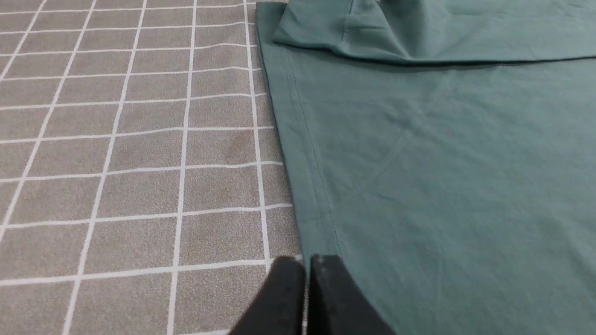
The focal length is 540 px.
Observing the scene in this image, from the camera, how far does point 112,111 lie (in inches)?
15.27

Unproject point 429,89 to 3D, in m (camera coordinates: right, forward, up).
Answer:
(0.100, 0.414, 0.059)

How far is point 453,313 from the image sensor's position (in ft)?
0.871

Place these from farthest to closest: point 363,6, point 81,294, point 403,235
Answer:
point 363,6 → point 403,235 → point 81,294

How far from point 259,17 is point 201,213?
0.805ft

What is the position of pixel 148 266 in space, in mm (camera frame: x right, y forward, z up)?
(-78, 286, -52)

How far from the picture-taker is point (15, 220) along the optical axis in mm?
308

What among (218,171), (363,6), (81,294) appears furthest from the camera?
(363,6)

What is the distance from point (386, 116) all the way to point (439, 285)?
14.6 centimetres

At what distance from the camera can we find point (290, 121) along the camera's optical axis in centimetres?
38.1

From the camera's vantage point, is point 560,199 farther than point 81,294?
Yes

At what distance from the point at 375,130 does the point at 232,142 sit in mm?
99

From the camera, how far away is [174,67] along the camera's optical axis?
43.4 centimetres

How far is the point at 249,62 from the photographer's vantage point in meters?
0.443

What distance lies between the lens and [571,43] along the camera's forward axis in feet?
1.502

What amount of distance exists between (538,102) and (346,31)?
0.162 meters

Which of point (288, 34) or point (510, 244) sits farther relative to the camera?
point (288, 34)

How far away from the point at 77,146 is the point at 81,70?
0.098 m

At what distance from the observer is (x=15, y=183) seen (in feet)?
1.088

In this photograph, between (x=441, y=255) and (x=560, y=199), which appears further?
(x=560, y=199)

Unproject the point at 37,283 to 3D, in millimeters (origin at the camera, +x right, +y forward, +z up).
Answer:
(-131, 276, -59)

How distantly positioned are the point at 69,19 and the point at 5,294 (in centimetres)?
30.6

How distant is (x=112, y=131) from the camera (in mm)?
371
